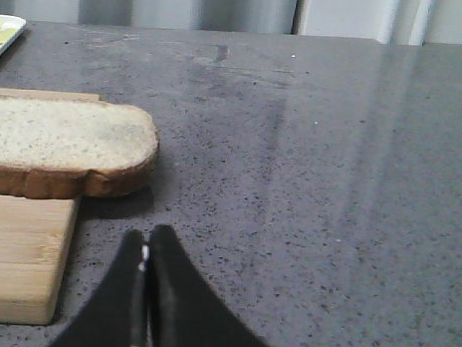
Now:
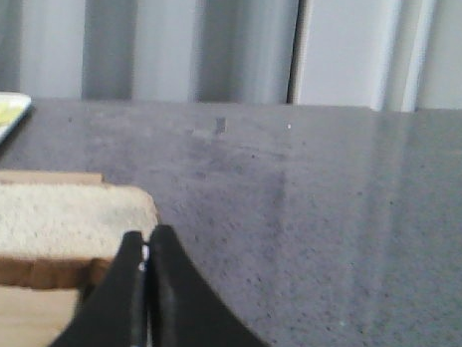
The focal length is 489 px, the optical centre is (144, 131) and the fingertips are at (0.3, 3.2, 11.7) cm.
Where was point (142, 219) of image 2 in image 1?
[141, 136]
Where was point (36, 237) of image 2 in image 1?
[30, 149]
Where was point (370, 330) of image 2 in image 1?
[367, 247]
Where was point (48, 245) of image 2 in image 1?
[43, 157]
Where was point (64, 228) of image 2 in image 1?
[59, 142]
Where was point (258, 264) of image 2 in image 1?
[256, 184]
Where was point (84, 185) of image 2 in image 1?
[80, 103]
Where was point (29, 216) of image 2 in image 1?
[23, 129]
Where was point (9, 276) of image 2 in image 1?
[2, 185]
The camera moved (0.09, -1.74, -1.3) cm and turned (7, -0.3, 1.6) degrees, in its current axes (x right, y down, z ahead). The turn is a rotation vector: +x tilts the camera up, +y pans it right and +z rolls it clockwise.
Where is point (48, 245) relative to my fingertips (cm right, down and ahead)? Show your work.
Same point in image 1: (43, 157)
Lens distortion: small
Without the rotation = (43, 157) rotated by (-7, 0.3, -1.6) degrees = (46, 220)
Shift in y = 220 - 245 = -25 px
Pixels from centre = 220 - 131 = 89 px
Depth = (focal length * move down - pixels from centre * move ahead) / shift = (489 * (-1.74) - 89 * (-1.3)) / (-25) = (-850.86 - (-115.7)) / (-25) = -735.16 / (-25) = 29.4 cm
Right of the camera = (x - centre x) * depth / focal length = (48 - 144) * 29.4 / 489 = -5.8 cm
Down from the camera = (y - centre y) * depth / focal length = (245 - 131) * 29.4 / 489 = 6.9 cm
Offset = (right, down, depth) - fingertips = (-5.8, 6.9, 29.4) - (0.3, 3.2, 11.7) = (-6.1, 3.7, 17.7) cm
Between the fingers? no
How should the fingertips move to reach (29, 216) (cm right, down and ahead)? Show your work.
Same point in image 1: (23, 129)
Lens distortion: small
Without the rotation = (23, 129) rotated by (-7, 0.3, -1.6) degrees = (26, 192)
Shift in y = 192 - 216 = -24 px
Pixels from centre = 192 - 131 = 61 px
Depth = (focal length * move down - pixels from centre * move ahead) / shift = (489 * (-1.74) - 61 * (-1.3)) / (-24) = (-850.86 - (-79.3)) / (-24) = -771.56 / (-24) = 32.1 cm
Right of the camera = (x - centre x) * depth / focal length = (29 - 144) * 32.1 / 489 = -7.5 cm
Down from the camera = (y - centre y) * depth / focal length = (216 - 131) * 32.1 / 489 = 5.6 cm
Offset = (right, down, depth) - fingertips = (-7.5, 5.6, 32.1) - (0.3, 3.2, 11.7) = (-7.8, 2.4, 20.4) cm
Between the fingers? no
